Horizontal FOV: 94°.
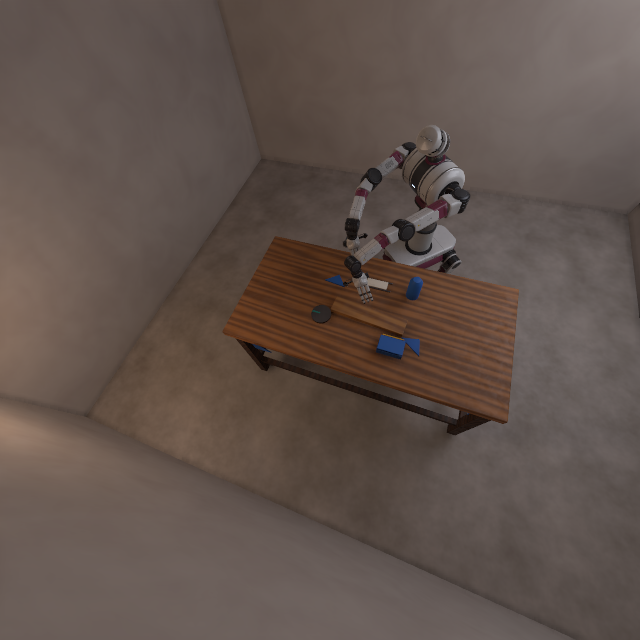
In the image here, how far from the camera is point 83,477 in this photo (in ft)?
3.45

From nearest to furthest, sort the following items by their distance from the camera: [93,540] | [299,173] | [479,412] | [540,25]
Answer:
1. [93,540]
2. [479,412]
3. [540,25]
4. [299,173]

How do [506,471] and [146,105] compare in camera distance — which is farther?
[146,105]

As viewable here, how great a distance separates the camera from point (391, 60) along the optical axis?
251.0 centimetres

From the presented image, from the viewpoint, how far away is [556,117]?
245.4cm

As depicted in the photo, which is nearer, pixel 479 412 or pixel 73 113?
pixel 479 412

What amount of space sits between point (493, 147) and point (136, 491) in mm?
3653

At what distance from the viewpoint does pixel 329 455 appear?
84.51 inches

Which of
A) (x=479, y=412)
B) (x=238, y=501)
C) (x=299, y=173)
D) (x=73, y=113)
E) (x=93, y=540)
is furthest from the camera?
(x=299, y=173)

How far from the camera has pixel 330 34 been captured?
98.52 inches

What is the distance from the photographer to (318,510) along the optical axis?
1996 millimetres

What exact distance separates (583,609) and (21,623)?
2.55m

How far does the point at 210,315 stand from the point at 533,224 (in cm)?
326.2

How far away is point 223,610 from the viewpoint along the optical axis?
61.6cm

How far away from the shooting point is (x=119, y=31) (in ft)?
6.35

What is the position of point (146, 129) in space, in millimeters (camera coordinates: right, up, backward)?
(-1327, 1457, -2286)

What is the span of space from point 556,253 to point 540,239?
19.6 cm

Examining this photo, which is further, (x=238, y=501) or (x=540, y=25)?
(x=540, y=25)

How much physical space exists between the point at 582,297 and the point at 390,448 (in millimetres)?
2091

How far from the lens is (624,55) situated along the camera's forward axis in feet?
6.70

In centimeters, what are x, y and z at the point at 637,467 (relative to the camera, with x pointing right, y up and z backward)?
(206.7, -96.0, -194.5)

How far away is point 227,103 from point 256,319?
100.39 inches

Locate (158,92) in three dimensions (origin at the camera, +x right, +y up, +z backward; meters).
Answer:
(-1.242, 1.749, -2.297)
